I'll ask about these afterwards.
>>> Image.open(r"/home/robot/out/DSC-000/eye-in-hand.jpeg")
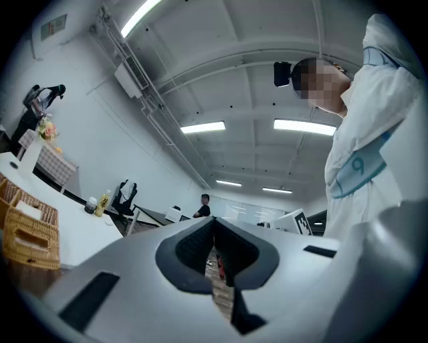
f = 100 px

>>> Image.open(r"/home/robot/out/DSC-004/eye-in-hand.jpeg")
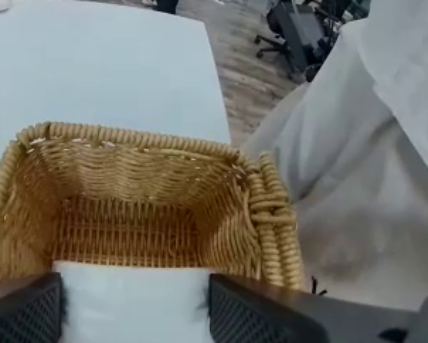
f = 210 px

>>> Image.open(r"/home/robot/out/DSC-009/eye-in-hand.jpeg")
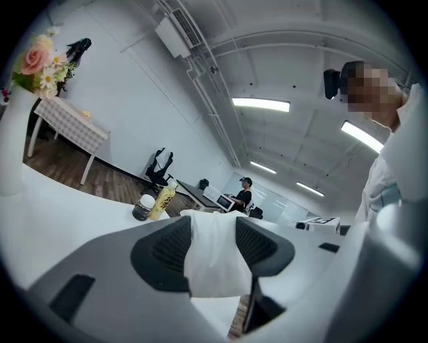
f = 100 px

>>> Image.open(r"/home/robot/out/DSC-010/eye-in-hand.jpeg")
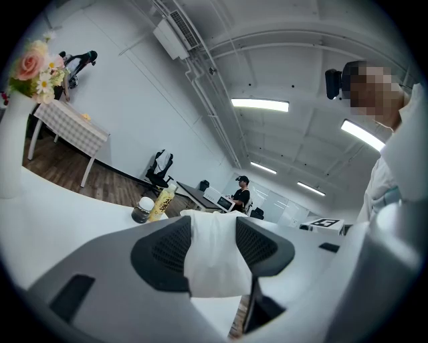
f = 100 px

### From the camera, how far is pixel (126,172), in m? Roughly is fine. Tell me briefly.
Estimated at 1.9 metres.

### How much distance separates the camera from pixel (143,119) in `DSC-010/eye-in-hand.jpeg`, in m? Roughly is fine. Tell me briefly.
Looks like 1.8 metres.

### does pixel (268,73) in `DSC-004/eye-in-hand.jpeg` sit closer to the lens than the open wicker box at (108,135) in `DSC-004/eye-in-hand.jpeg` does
Nope.

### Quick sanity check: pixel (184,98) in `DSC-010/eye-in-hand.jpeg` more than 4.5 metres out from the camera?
Nope.

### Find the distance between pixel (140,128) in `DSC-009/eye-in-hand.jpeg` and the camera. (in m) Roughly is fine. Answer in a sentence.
The camera is 1.9 metres from pixel (140,128) in `DSC-009/eye-in-hand.jpeg`.

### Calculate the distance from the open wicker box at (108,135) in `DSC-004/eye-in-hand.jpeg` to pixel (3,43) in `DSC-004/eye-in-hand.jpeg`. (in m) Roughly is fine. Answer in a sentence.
It's about 0.3 metres.

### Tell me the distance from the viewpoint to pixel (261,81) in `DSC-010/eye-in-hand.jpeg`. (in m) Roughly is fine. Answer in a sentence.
Its depth is about 1.8 metres.

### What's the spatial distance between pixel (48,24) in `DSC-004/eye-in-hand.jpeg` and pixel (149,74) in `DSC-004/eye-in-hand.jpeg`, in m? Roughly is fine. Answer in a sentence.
My estimate is 0.2 metres.

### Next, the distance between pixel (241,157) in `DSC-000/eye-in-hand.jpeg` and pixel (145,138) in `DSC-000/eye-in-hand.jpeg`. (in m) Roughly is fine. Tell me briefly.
Estimated: 3.5 metres.

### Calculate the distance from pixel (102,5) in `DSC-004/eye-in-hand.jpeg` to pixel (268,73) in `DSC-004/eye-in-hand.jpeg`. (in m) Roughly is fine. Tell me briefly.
Close to 2.1 metres.

